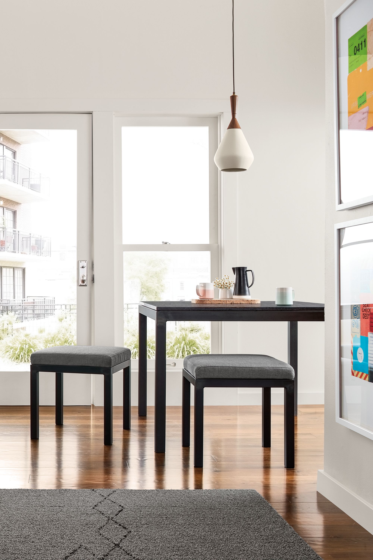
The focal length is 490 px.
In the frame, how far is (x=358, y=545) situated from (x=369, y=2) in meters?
1.85

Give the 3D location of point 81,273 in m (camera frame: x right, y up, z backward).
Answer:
(-0.81, 0.05, -3.74)

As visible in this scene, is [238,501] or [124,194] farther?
[124,194]

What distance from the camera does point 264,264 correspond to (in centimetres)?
375

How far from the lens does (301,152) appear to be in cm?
379

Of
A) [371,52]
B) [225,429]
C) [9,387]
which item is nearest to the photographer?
[371,52]

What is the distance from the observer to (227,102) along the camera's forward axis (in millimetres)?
3738

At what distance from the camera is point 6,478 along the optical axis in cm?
216

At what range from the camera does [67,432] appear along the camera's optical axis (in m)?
2.94

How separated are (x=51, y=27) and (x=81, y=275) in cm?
188

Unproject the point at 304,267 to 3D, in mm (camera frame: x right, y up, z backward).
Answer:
(913, 94, -3773)

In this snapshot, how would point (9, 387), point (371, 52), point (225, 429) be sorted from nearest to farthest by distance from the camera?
1. point (371, 52)
2. point (225, 429)
3. point (9, 387)

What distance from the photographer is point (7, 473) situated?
2217 mm

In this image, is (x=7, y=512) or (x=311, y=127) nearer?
(x=7, y=512)

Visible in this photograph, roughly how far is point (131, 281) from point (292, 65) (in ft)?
6.85

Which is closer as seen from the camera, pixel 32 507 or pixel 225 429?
pixel 32 507

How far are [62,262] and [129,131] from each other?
3.76 feet

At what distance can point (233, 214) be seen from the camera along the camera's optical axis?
3.72m

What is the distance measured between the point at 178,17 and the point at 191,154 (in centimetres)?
102

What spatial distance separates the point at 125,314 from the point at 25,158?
4.70ft

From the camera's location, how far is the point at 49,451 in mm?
2543

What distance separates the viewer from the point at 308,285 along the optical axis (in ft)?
12.4

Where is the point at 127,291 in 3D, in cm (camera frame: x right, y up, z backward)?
(-46, -9, -379)
